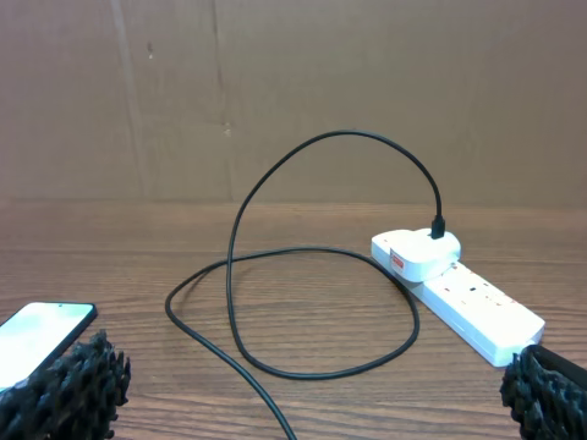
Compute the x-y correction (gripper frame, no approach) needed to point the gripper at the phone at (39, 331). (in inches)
Move the gripper 10.3 in left and 6.8 in down.
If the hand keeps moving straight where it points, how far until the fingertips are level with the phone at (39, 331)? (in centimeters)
20.9 cm along the approach axis.
